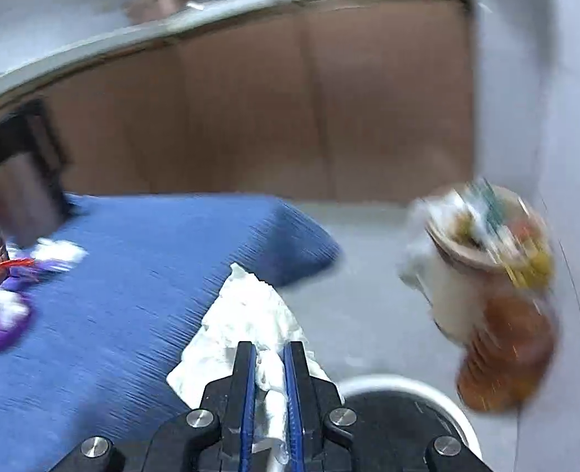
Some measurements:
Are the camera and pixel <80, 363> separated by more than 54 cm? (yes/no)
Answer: no
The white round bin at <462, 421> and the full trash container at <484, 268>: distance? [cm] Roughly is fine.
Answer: roughly 30 cm
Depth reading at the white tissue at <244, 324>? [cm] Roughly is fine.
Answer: roughly 13 cm
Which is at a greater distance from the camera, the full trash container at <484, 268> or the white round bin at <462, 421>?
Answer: the full trash container
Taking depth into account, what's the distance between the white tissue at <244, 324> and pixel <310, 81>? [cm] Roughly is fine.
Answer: roughly 93 cm
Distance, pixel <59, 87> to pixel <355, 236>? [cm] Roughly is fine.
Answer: roughly 99 cm
